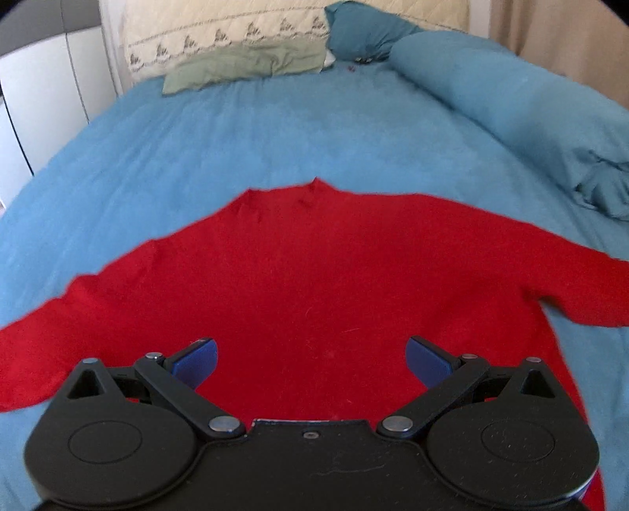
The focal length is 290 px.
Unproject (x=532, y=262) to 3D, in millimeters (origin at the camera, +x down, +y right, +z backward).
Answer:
(-14, 253, -268)

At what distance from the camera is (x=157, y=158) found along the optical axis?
46.9 cm

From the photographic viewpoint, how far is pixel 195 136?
52.0 cm

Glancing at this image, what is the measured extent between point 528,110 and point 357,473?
1.955ft

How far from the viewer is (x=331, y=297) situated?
10.12 inches

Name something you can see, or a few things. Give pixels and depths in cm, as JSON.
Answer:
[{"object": "blue bedsheet", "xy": [236, 138], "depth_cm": 49.7}, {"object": "red sweater", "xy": [315, 275], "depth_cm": 27.4}]

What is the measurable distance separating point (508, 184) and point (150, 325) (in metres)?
0.524

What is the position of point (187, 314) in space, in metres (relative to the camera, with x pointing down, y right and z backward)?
(0.036, -0.113, -0.248)

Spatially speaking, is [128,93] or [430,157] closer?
[430,157]

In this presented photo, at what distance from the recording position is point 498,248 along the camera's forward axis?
11.19 inches

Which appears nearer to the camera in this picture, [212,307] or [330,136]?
[212,307]

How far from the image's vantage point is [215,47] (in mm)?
1021

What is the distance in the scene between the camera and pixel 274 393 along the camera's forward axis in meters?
0.203

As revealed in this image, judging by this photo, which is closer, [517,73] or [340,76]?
[517,73]

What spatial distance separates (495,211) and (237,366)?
371mm

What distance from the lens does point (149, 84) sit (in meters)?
0.958

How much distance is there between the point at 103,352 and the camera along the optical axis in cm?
21.9

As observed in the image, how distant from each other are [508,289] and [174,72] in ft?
3.971
